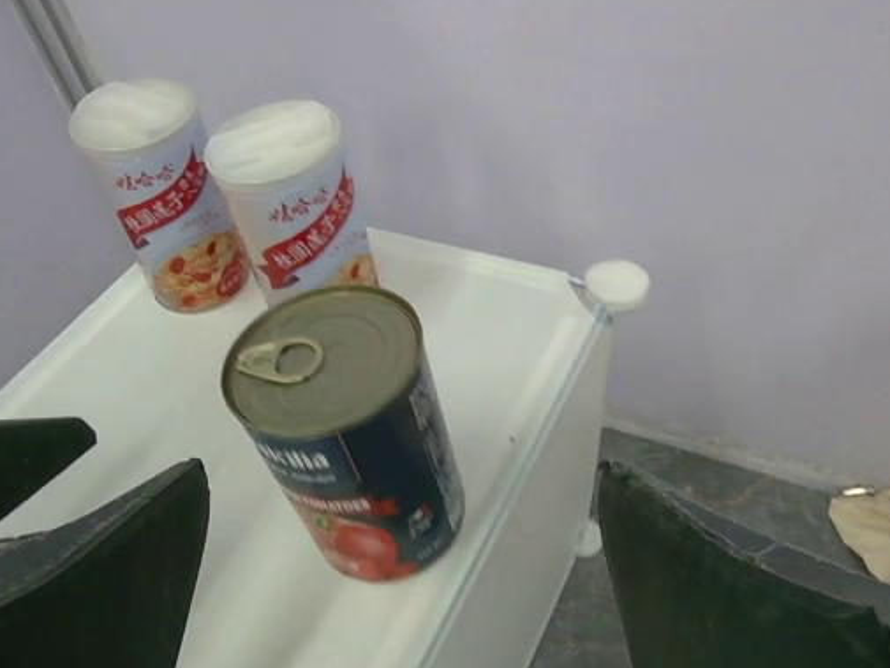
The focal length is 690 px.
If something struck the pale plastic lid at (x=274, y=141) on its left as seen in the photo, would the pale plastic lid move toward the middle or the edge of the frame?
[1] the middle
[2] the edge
[1] the middle
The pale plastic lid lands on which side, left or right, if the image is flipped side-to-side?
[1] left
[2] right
[2] right
